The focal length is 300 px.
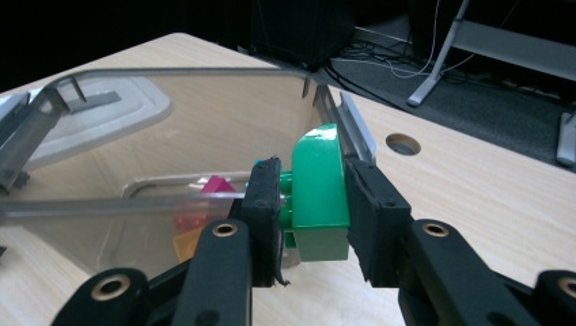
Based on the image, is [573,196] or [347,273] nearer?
[347,273]

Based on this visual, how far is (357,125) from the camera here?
9.22 inches

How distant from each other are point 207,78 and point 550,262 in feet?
1.291

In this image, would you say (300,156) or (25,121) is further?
(25,121)

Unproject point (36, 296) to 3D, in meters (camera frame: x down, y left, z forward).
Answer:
(0.111, 0.209, 0.245)

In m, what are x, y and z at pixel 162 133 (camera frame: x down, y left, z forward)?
(-0.032, 0.132, 0.311)

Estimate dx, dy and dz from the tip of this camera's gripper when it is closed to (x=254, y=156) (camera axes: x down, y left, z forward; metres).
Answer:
(-0.016, 0.046, 0.232)

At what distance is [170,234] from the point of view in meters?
0.199

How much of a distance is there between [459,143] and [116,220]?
448mm

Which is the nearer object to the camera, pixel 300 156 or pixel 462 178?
pixel 300 156

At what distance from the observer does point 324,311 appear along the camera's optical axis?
0.251m

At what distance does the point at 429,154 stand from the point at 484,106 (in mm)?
1699

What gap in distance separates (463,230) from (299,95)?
0.761ft

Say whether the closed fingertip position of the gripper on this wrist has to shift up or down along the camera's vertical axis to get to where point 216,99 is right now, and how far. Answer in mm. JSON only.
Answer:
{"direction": "up", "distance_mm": 73}

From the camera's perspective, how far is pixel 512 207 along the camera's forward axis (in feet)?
1.153

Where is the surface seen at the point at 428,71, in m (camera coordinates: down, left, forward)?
(-0.637, -0.977, 2.019)

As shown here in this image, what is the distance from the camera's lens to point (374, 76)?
1923mm

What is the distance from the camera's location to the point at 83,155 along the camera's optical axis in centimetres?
27.5

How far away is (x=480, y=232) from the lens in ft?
1.052

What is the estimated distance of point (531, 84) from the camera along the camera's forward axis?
193.6 cm

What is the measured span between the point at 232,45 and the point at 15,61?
105.9 cm

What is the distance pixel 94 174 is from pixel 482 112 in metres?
1.979

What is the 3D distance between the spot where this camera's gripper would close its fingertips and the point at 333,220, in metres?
0.023

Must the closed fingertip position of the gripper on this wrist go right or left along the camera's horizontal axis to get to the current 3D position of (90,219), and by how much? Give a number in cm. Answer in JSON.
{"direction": "left", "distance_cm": 11.6}

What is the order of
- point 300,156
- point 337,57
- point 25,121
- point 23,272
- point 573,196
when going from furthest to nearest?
point 337,57 → point 573,196 → point 23,272 → point 25,121 → point 300,156

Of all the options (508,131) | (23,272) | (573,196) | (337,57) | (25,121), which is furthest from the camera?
(337,57)

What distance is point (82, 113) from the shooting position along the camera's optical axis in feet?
0.869
